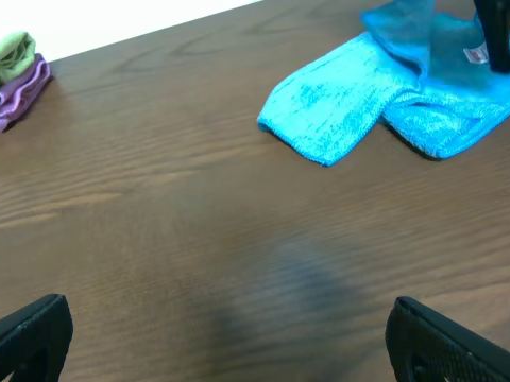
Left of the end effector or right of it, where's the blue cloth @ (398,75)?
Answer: right
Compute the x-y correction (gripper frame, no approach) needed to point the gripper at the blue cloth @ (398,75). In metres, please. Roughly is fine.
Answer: 0.17 right, 0.03 up
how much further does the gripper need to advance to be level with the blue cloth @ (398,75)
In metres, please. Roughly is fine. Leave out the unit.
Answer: 0.27
